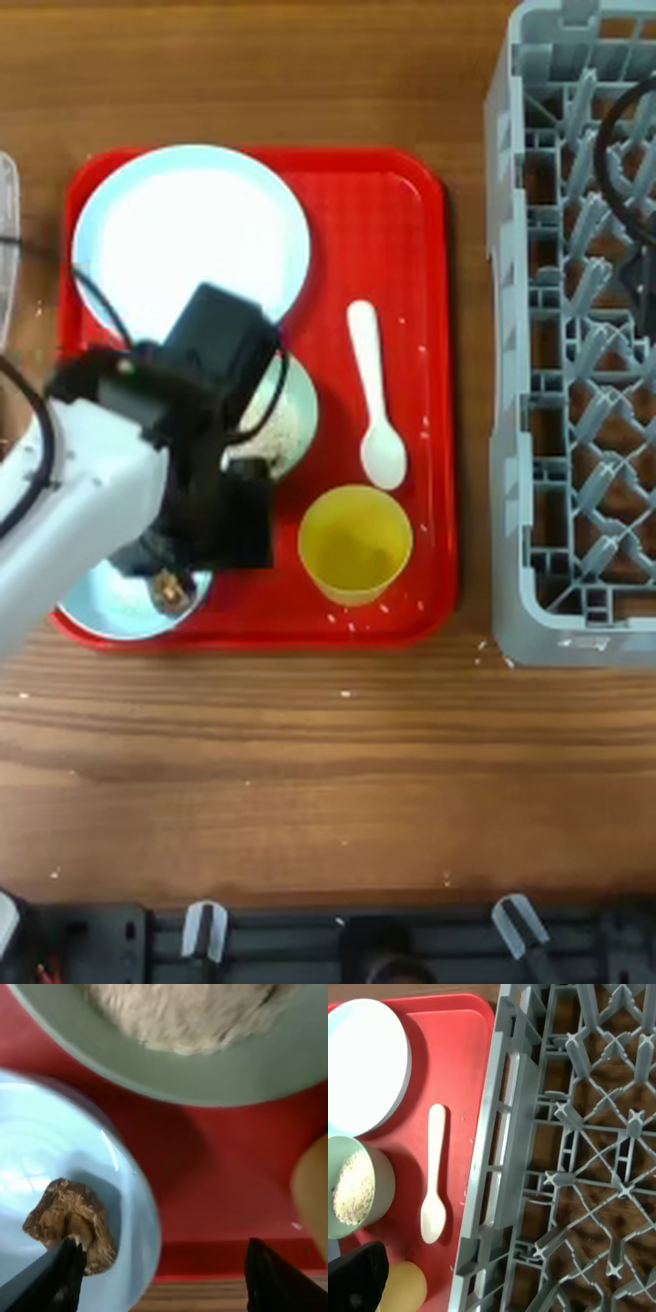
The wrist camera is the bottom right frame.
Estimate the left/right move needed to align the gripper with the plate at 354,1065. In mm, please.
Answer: Left 239 millimetres.
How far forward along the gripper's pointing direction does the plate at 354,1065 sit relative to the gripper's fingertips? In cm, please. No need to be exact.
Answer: 34 centimetres.
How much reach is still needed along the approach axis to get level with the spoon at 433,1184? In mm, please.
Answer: 219 millimetres.
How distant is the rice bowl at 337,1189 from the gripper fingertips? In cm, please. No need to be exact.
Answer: 38 centimetres.
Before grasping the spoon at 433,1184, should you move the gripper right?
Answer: No.
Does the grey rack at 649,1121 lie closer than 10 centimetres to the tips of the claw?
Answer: No.
